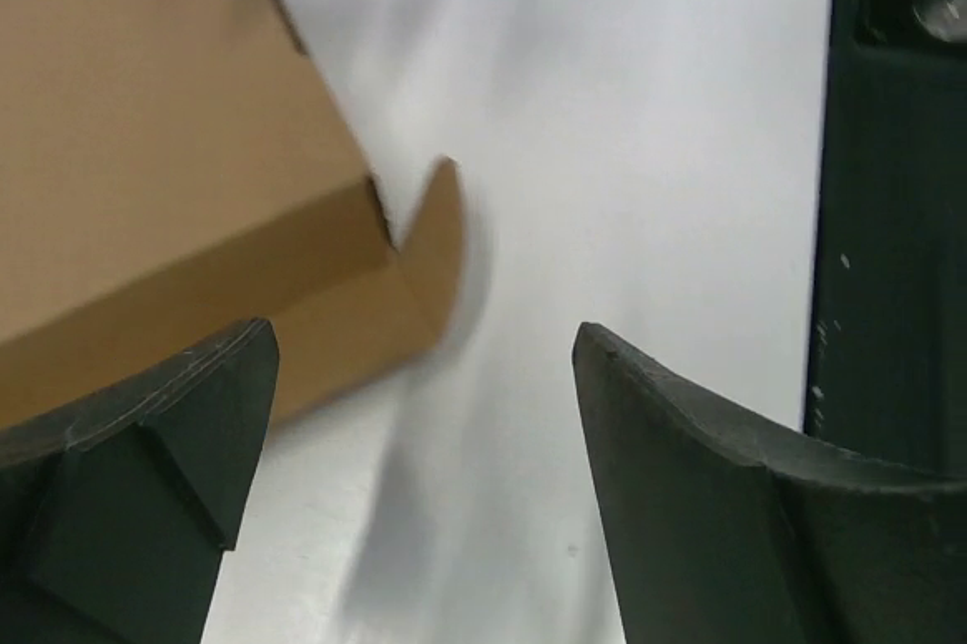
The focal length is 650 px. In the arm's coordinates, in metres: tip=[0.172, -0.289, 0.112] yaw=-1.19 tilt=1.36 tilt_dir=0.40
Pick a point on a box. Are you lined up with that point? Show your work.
Box: pixel (102, 138)
Going straight down, the gripper lands at: (454, 429)
Error right in the image ≈ -0.125 m
Error up in the image ≈ 0.091 m
Image right, in the arm's axes = (cos(yaw), sin(yaw)) = (cos(-1.19), sin(-1.19)) = (0.372, -0.928)
Image up, in the arm's axes = (-sin(yaw), cos(yaw)) = (0.928, 0.372)
Move = error right · image right + error up · image up = -0.125 · (0.372, -0.928) + 0.091 · (0.928, 0.372) = (0.038, 0.150) m
New position = tip + move = (0.172, -0.289) + (0.038, 0.150) = (0.210, -0.139) m
Length of the move = √(0.038² + 0.150²) = 0.155 m
Lined up (within 0.02 m)? 0.155 ≥ 0.02, so no
